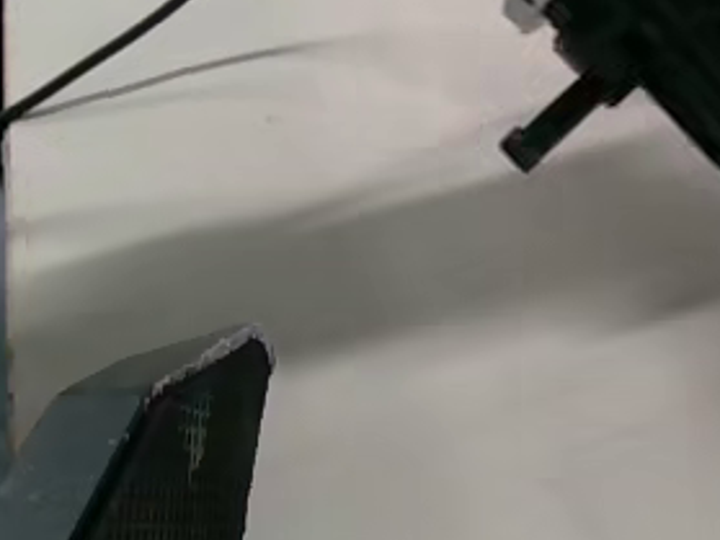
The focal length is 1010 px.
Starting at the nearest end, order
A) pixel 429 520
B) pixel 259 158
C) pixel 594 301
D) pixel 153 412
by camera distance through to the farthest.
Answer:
1. pixel 153 412
2. pixel 429 520
3. pixel 594 301
4. pixel 259 158

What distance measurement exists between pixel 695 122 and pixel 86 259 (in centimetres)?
22.4

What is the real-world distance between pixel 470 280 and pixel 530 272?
0.020 m

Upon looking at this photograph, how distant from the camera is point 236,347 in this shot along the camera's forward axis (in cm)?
9.8

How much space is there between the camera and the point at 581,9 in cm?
27.8

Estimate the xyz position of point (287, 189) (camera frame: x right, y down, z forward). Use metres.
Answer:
(-0.026, -0.030, 0.396)

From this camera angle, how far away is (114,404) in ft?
0.258

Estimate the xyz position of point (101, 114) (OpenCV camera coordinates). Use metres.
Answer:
(-0.107, -0.066, 0.452)

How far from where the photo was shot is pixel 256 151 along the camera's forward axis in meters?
0.416

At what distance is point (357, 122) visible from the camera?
0.419 metres

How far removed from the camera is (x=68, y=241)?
397 millimetres

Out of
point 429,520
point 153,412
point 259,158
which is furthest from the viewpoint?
point 259,158

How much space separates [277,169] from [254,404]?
31.0cm

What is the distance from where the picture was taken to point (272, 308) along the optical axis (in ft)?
1.155

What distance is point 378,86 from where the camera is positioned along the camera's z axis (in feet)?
1.424

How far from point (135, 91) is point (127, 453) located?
40.6 cm

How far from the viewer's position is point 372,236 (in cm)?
36.8

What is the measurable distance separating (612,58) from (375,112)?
0.151 meters

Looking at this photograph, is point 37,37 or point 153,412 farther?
point 37,37

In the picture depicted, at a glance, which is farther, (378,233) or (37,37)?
(37,37)

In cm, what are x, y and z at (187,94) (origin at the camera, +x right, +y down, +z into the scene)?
(-7.2, -7.5, 45.3)

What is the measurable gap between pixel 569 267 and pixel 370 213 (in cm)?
8.0

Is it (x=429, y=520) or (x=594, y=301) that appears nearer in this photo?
(x=429, y=520)
